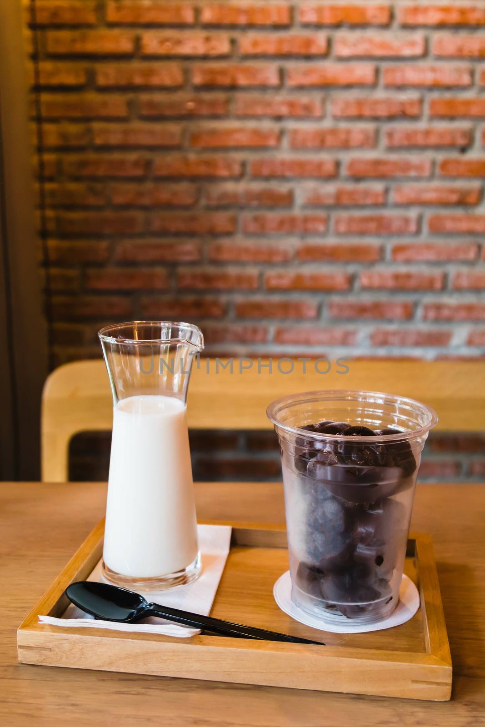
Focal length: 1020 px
Operator: Report the longest visible dimension of the white paper coaster. Report lengths in inches.
Robot: 3.2 in end to end.
Operator: I'd like to know the width of the white paper napkin at (171, 596). Report lengths in inches.
Robot: I'd estimate 2.8 in.
Operator: How far is the white paper coaster at (315, 623) to the glass carafe at (150, 456)? Report lengths in inches.
Robot: roughly 5.5 in
Operator: Which of these two is the bigger thing: the clear plastic cup, the glass carafe?
Robot: Looks like the glass carafe.
